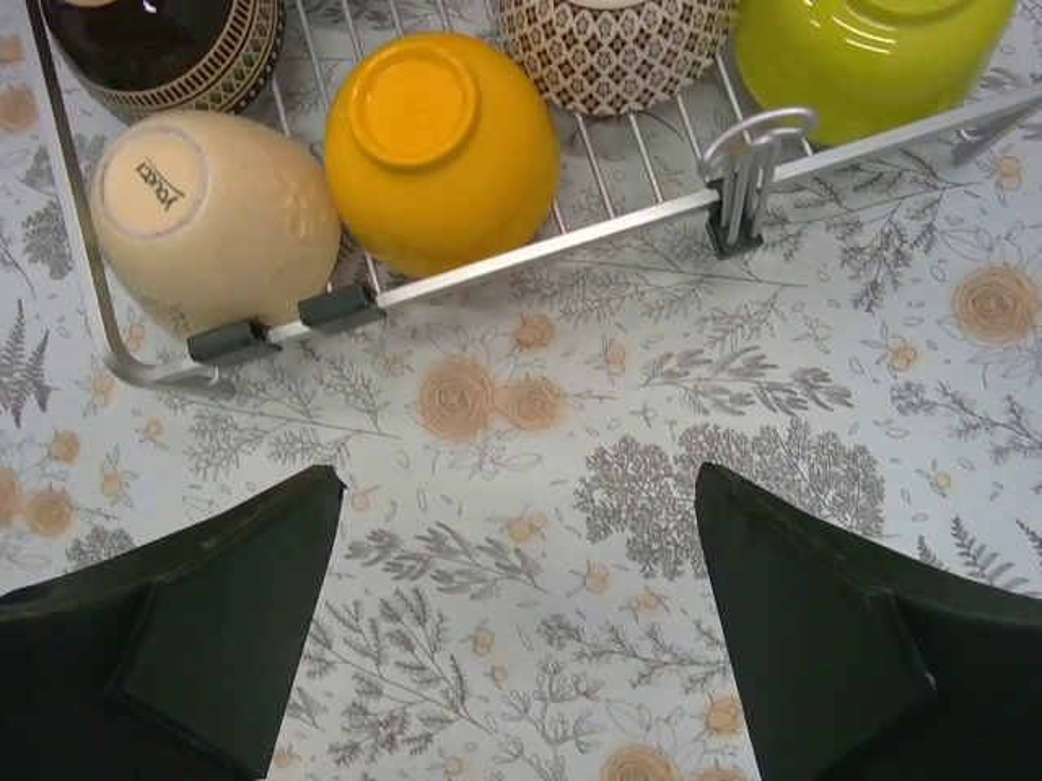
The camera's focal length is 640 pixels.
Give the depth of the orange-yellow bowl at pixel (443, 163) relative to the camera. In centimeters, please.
about 25.1 centimeters
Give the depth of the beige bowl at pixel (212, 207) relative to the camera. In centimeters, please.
about 25.4 centimeters
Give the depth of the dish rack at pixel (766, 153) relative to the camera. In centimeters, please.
about 22.7 centimeters
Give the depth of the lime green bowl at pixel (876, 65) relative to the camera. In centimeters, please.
about 24.5 centimeters
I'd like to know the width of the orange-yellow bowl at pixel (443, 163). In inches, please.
about 3.9 inches
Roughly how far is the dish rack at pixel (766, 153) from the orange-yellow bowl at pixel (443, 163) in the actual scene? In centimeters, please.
about 12.0 centimeters
